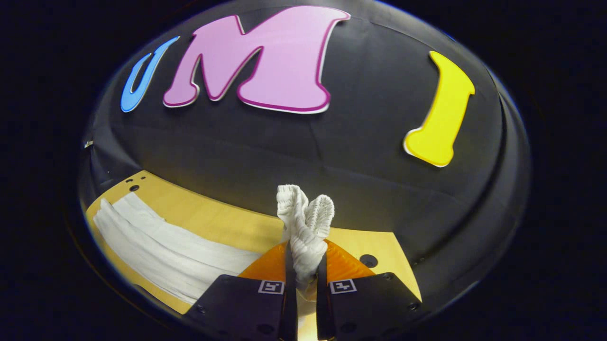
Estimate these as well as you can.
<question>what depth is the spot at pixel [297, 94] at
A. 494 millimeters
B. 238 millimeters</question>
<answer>B. 238 millimeters</answer>
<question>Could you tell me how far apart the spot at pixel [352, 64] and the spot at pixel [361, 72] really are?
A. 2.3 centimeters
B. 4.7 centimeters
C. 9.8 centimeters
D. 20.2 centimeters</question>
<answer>A. 2.3 centimeters</answer>
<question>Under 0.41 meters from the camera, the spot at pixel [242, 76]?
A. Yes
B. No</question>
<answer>A. Yes</answer>
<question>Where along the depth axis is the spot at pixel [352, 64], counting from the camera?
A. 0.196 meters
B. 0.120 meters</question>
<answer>A. 0.196 meters</answer>
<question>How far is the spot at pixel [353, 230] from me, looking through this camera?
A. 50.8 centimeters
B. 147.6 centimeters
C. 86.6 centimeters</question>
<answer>A. 50.8 centimeters</answer>
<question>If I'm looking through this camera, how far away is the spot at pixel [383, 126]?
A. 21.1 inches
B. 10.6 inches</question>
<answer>B. 10.6 inches</answer>
